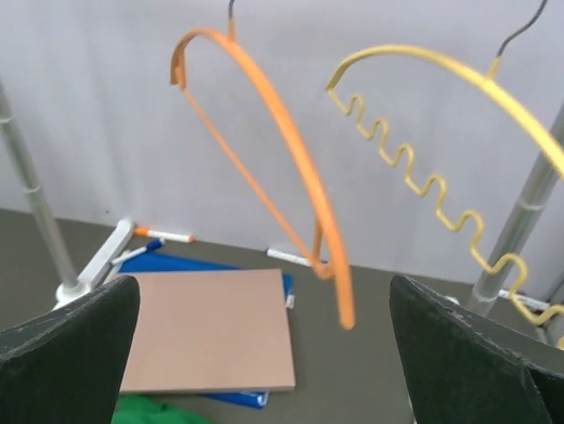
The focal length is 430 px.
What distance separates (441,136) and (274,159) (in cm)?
25.4

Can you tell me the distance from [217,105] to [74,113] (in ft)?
0.83

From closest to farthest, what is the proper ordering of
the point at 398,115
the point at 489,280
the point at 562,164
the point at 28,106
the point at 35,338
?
the point at 35,338, the point at 562,164, the point at 489,280, the point at 398,115, the point at 28,106

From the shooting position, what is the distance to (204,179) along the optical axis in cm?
74.5

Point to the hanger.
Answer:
(301, 150)

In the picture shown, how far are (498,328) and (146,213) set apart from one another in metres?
0.79

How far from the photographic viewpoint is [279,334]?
0.66 metres

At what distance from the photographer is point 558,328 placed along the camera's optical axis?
73.6cm

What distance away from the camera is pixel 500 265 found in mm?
396

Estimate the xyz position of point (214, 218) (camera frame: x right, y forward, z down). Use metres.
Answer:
(-0.127, 0.802, 0.013)

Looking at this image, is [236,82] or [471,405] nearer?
[471,405]

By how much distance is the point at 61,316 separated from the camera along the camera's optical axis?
0.331ft

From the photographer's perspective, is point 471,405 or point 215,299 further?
point 215,299

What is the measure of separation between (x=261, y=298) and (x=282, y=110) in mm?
477

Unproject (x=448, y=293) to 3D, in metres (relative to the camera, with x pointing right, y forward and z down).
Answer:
(0.304, 0.772, 0.148)

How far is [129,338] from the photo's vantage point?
13.7cm

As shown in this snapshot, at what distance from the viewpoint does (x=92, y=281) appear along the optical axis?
2.387ft

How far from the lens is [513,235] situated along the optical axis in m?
0.39
